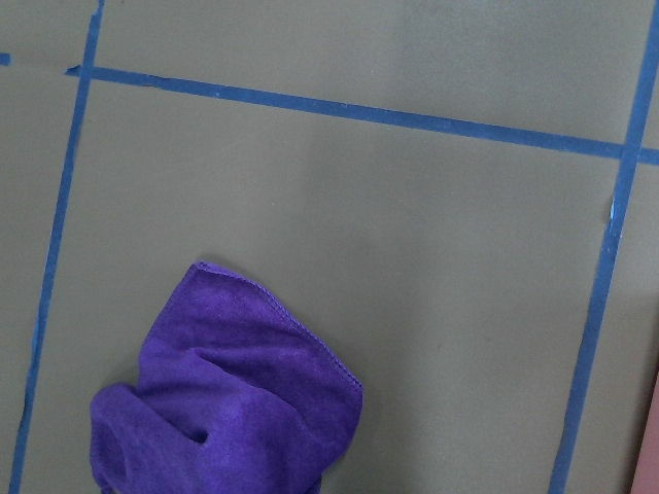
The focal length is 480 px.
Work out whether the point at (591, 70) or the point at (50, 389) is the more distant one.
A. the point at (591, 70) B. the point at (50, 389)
B

